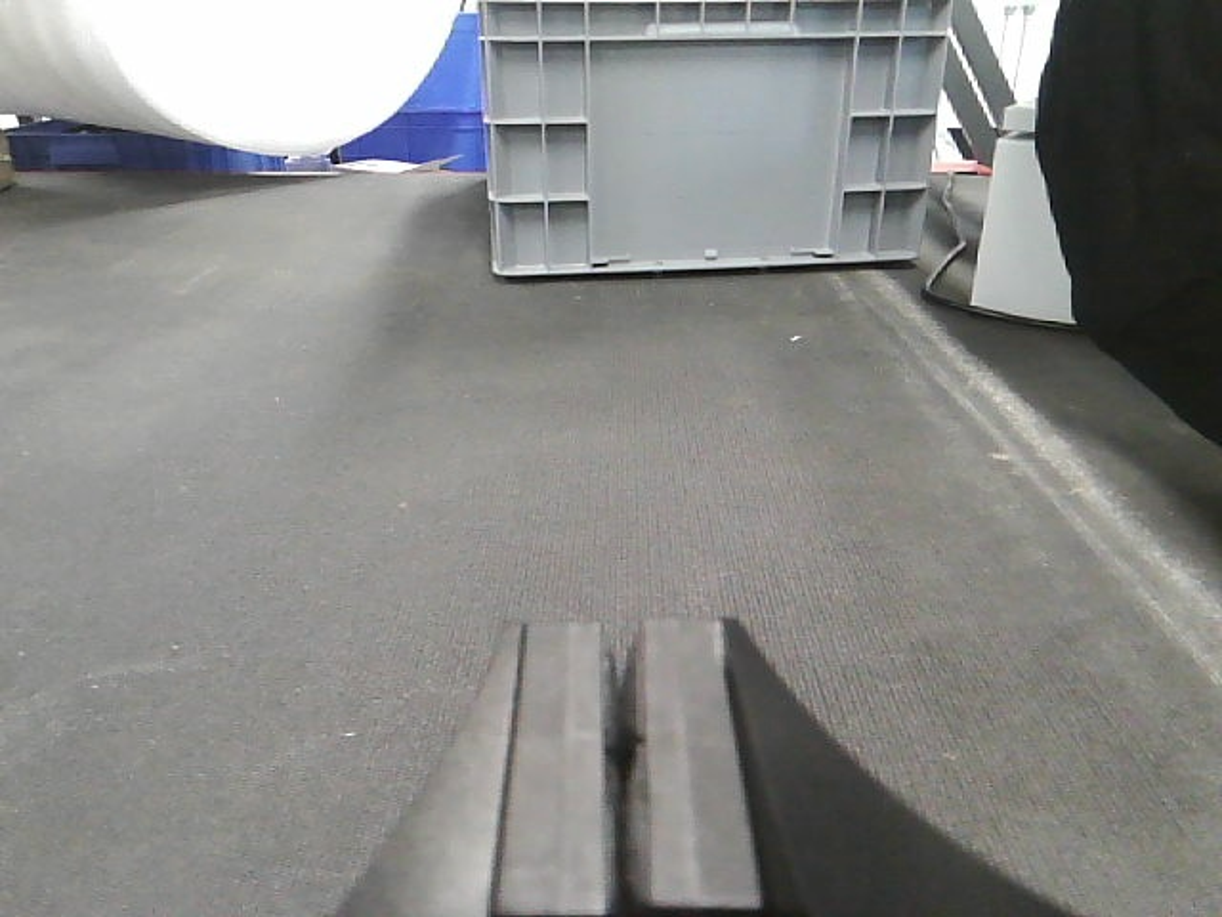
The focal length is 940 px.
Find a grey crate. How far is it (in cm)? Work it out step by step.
Position in the image: (673, 134)
Edges: (489, 137), (932, 137)
Apparent span = 932 - 489 = 443 px
Actual span ~ 37.4 cm
Distance = focal length * actual span / apparent span = 940 * 37.4 / 443 = 79.4 cm
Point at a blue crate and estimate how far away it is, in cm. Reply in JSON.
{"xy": [48, 144], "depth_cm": 136.5}
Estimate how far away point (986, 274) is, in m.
0.712
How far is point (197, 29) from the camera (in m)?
1.096
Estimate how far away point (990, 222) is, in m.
0.697
